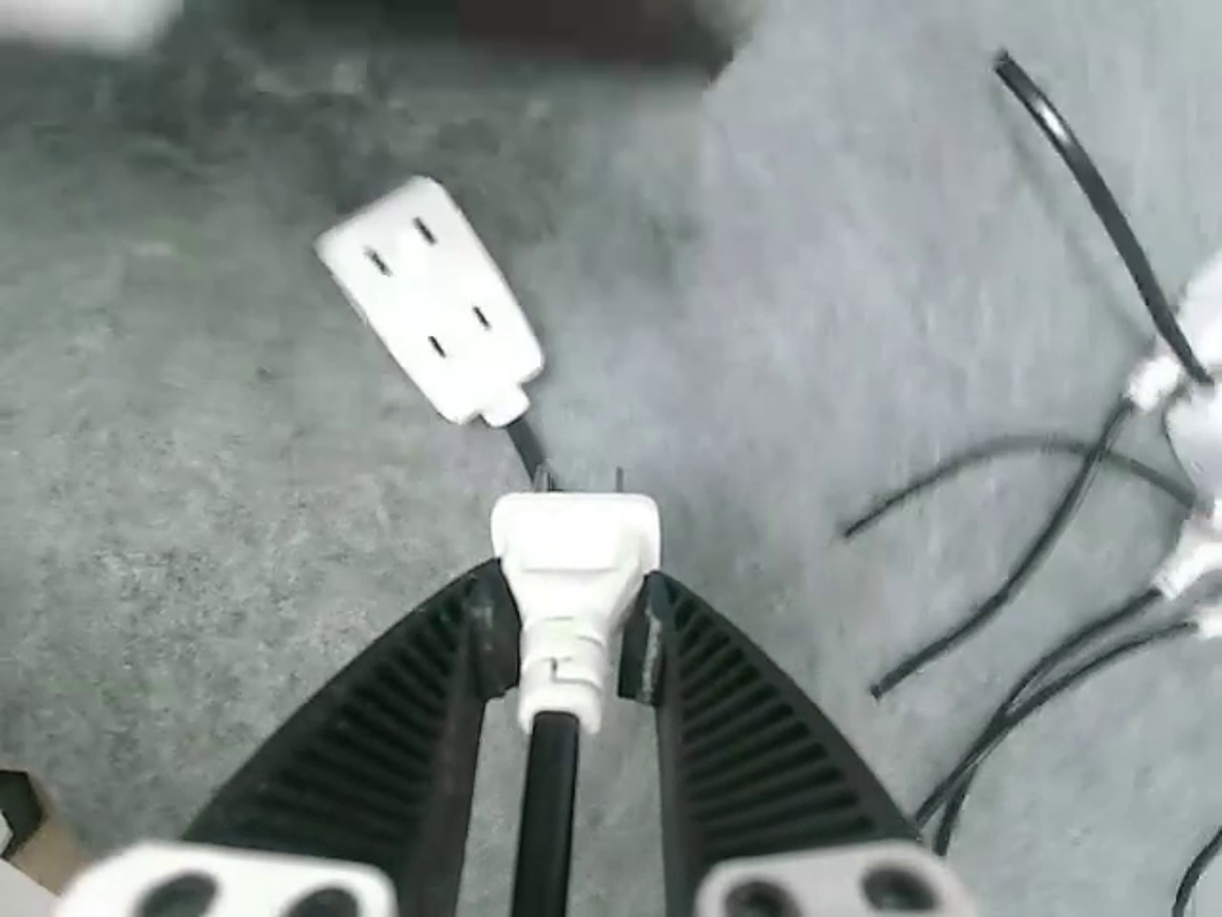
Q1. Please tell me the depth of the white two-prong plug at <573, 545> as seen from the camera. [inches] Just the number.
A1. 4.7

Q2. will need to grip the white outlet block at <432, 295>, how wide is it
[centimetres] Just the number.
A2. 3.1

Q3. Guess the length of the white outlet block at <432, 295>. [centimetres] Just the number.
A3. 5.9

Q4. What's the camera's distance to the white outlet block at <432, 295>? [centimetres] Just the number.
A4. 19.1

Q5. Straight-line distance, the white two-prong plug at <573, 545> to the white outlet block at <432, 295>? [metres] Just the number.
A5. 0.093

